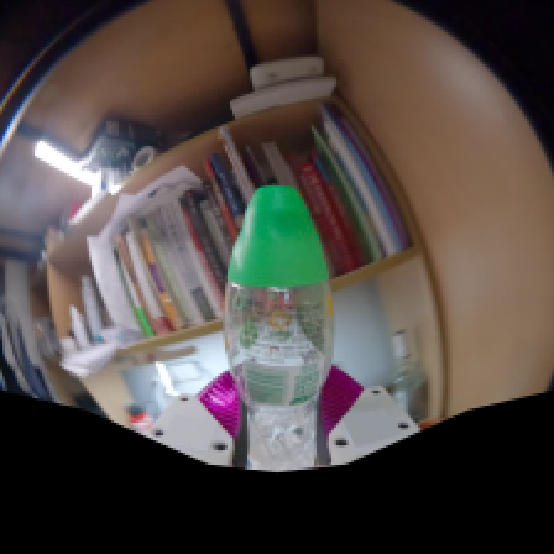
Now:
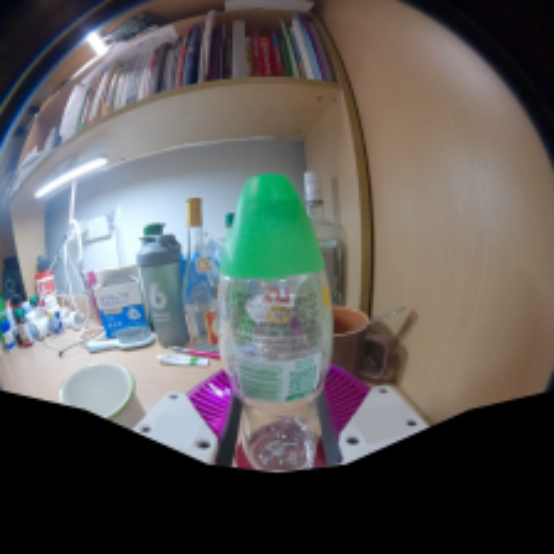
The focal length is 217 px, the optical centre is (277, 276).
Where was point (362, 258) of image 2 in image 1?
[441, 392]
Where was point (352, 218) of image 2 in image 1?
[433, 367]
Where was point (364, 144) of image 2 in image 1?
[442, 312]
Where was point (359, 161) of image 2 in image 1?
[439, 331]
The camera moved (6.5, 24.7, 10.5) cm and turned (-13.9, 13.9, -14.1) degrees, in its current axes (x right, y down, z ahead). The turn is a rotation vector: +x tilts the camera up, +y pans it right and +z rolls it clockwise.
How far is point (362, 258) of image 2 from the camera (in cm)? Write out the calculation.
Same point in image 1: (441, 392)
Lens distortion: too large to triangulate
Depth by eye ≈ 30.7 cm
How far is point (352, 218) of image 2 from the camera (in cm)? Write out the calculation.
Same point in image 1: (433, 367)
Lens distortion: too large to triangulate
Depth by eye ≈ 31.7 cm
